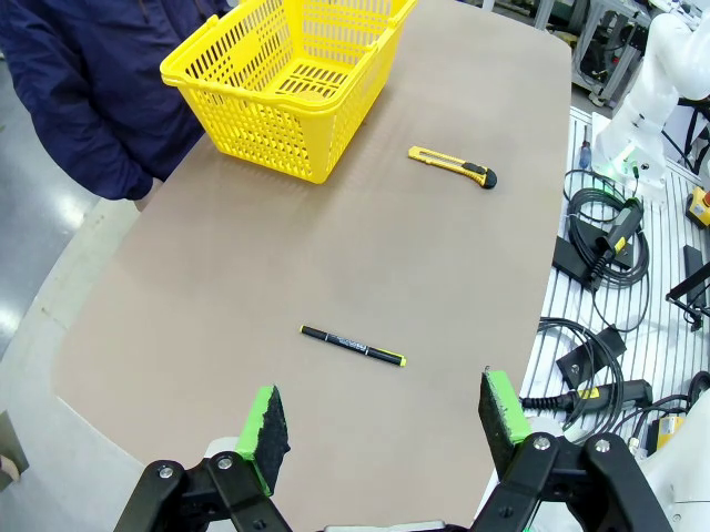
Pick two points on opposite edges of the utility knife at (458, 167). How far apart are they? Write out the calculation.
Physical size ≈ 14.5 cm
Endpoints: (410, 148), (496, 182)
Apparent size = √((496 - 410)² + (182 - 148)²) = 92 px
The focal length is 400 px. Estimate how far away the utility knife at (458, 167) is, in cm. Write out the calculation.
Distance = focal length · physical size / apparent size = 400 · 14.5 / 92 = 63.0 cm
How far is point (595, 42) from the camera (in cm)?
184.7
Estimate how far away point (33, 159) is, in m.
1.819
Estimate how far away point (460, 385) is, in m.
0.466
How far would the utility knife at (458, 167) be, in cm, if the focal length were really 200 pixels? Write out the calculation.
Distance = focal length · physical size / apparent size = 200 · 14.5 / 92 = 31.5 cm
